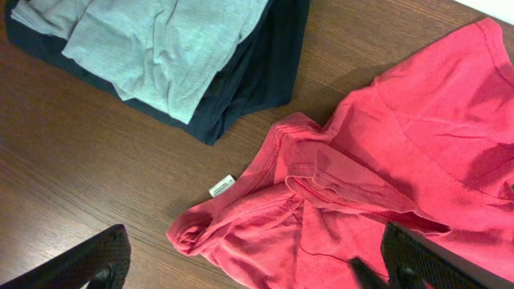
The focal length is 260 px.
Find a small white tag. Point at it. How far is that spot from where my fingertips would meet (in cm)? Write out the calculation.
Where the fingertips would meet: pixel (255, 237), depth ≈ 9.5 cm
Small white tag: pixel (227, 181), depth ≈ 31.4 cm
Ahead = object depth − fingertip depth = 31.4 − 9.5 = 21.9 cm
Right of the fingertips ≈ -3.6 cm
Down from the fingertips ≈ 1.0 cm
Straight-line distance = √(ahead² + right² + down²) = √(21.9² + (-3.6)² + 1.0²) = 22.2 cm
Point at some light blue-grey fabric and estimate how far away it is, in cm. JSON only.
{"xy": [154, 44], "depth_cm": 23.7}
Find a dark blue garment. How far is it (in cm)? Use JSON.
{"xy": [250, 87], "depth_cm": 28.5}
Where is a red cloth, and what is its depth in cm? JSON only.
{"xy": [405, 163], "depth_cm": 30.1}
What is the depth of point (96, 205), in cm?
32.2
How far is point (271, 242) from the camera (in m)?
0.303
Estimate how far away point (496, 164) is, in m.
0.296
